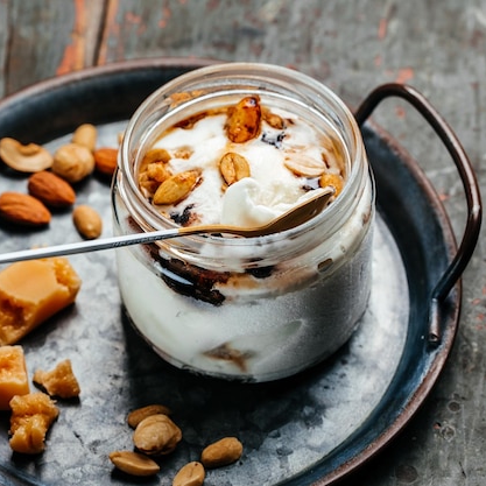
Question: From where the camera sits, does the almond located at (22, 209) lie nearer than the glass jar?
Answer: no

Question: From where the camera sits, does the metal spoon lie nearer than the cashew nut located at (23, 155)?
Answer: yes

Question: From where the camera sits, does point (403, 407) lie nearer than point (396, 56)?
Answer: yes

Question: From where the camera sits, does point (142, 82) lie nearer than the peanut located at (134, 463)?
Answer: no

